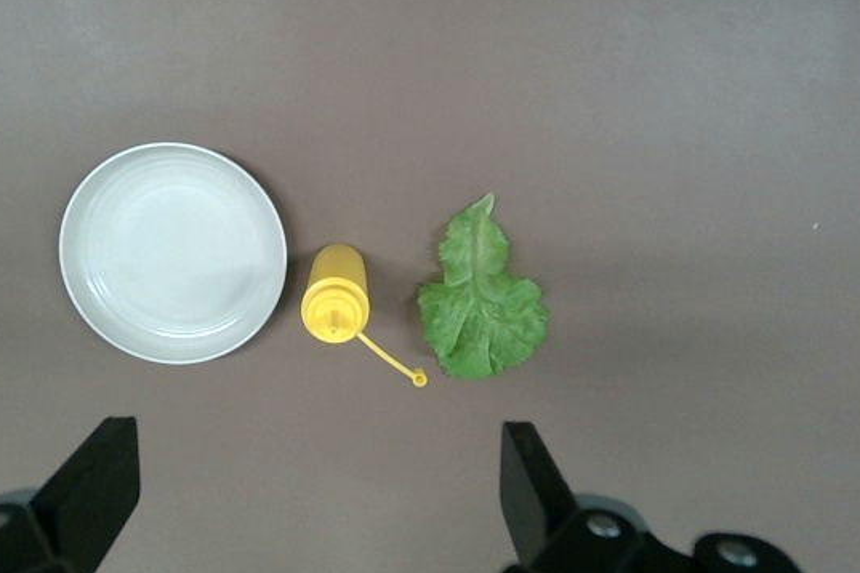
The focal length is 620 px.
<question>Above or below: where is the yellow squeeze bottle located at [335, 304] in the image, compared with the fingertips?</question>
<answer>above</answer>
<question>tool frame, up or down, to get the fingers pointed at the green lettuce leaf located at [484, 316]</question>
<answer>down</answer>
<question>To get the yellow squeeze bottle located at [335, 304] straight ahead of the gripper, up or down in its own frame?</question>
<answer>down</answer>
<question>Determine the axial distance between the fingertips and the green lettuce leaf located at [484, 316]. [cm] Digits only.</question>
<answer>39.8</answer>
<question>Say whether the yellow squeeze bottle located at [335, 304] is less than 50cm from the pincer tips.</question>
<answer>yes</answer>
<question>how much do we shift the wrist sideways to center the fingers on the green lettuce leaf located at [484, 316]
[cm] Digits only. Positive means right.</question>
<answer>+12.4</answer>
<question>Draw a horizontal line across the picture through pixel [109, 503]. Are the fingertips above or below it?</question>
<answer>above</answer>
